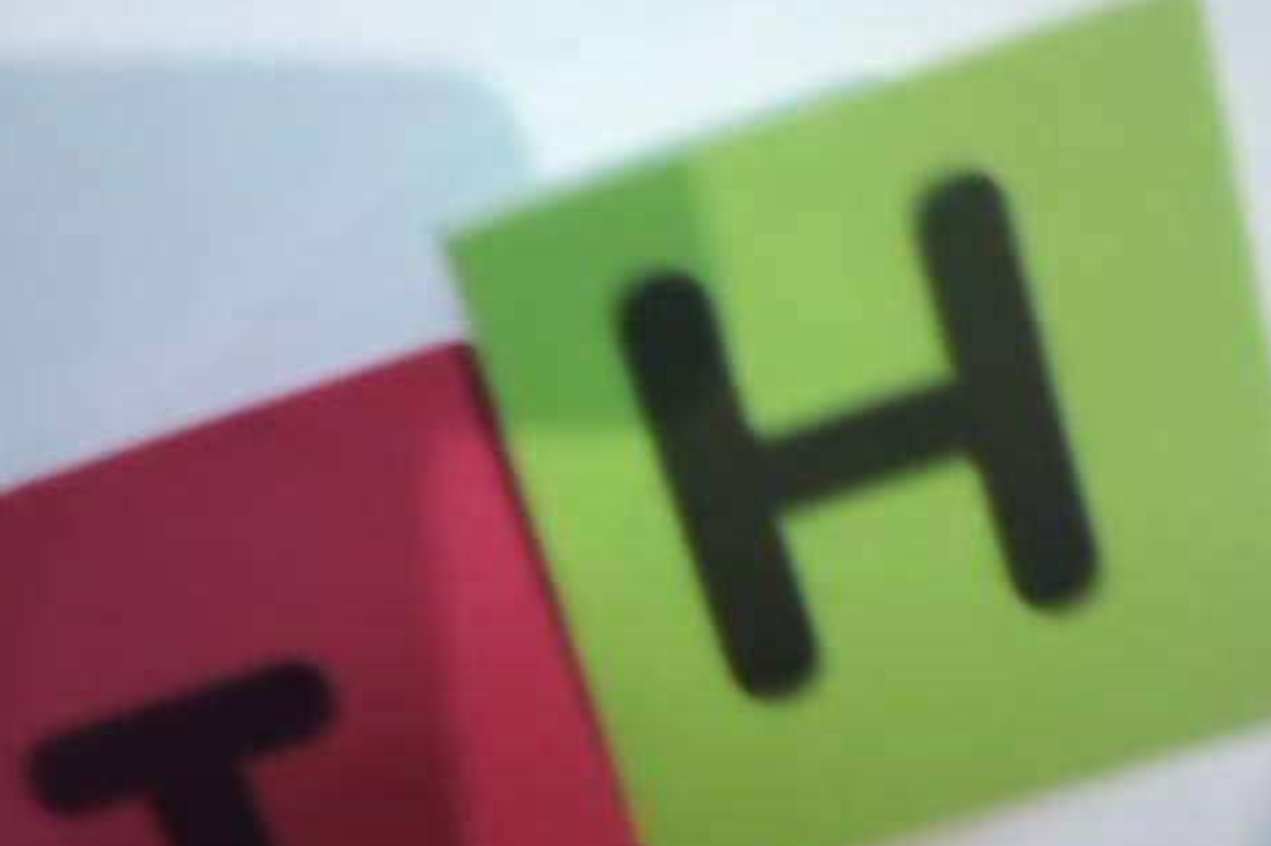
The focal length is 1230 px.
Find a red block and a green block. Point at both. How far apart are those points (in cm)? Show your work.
Red block: pixel (202, 724), depth ≈ 8.6 cm
Green block: pixel (983, 656), depth ≈ 8.7 cm
Difference in the image plane ≈ 5.5 cm
Depth difference = 8.7 − 8.6 = 0.1 cm
Distance = √(difference in the image plane² + depth difference²) = √(5.5² + 0.1²) = 5.5 cm
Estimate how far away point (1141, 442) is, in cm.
8.5
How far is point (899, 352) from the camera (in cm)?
8.3
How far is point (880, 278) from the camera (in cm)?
8.3
